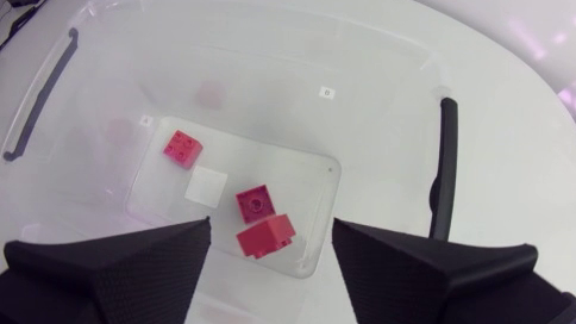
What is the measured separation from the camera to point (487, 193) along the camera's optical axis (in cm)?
29.3

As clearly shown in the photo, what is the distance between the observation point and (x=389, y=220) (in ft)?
0.929

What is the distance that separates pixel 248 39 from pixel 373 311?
0.172 metres

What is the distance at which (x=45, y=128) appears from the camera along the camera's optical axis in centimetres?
30.8

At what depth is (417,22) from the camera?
0.377 m

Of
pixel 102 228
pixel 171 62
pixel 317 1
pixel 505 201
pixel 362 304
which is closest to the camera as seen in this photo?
pixel 362 304

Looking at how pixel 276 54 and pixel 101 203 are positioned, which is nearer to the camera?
pixel 276 54

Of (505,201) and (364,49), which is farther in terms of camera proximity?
(505,201)

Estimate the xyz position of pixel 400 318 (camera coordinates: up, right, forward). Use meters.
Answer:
(-0.042, 0.030, 0.059)

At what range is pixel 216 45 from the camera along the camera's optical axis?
183mm

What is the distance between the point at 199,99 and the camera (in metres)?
0.256

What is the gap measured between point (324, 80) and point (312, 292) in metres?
0.207

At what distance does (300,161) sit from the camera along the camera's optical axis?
0.300 meters

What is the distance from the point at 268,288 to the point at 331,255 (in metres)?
0.075

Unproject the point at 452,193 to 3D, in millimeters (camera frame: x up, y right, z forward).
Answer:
(-15, 77, 110)

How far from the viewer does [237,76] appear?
21.1cm

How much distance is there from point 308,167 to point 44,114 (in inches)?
17.42

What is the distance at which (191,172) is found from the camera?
0.965ft

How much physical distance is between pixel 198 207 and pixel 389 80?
8.96 inches

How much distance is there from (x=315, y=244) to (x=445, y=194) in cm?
18.6

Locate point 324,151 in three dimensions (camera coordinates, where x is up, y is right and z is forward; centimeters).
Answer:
(1.1, 4.1, 30.3)

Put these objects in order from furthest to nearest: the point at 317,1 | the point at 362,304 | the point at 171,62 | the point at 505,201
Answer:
the point at 317,1 > the point at 505,201 > the point at 171,62 > the point at 362,304
